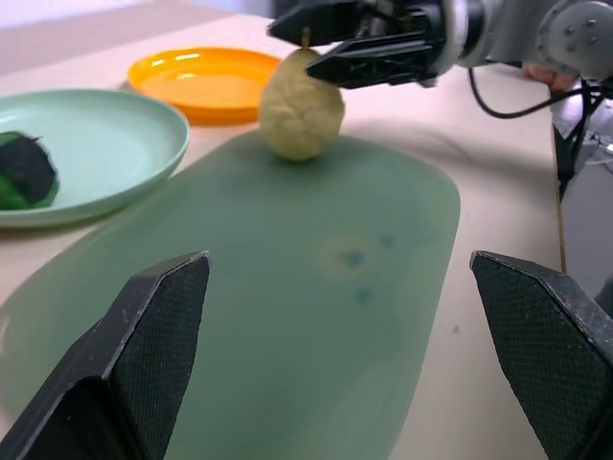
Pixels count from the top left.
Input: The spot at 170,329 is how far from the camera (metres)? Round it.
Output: Close to 0.07 m.
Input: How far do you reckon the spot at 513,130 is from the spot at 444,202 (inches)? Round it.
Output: My estimate is 8 in.
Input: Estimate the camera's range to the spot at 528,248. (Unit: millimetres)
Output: It's 270 mm away.
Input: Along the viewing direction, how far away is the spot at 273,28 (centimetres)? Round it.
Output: Estimated at 30 cm.
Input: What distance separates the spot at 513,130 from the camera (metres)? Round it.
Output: The depth is 0.44 m.
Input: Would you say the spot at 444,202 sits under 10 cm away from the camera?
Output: No.
